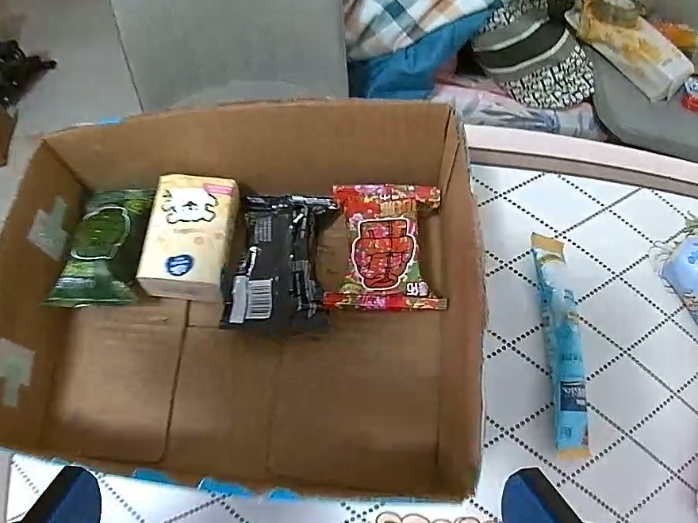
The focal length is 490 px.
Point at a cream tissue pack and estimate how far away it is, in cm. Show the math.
Pixel: (188, 246)
Endpoints: (176, 299), (199, 175)
Apparent size = √((199 - 176)² + (299 - 175)²) = 126 px
Actual size ≈ 9.9 cm
Distance from the camera = focal length · actual size / apparent size = 490 · 9.9 / 126 = 38.5 cm
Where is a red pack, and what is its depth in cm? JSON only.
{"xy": [386, 246], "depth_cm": 34.3}
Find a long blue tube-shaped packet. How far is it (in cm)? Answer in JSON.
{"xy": [565, 349], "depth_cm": 31.7}
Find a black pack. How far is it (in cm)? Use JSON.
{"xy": [275, 265], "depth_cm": 36.2}
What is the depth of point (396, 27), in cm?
70.9
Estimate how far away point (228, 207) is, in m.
0.36
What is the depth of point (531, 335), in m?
0.35
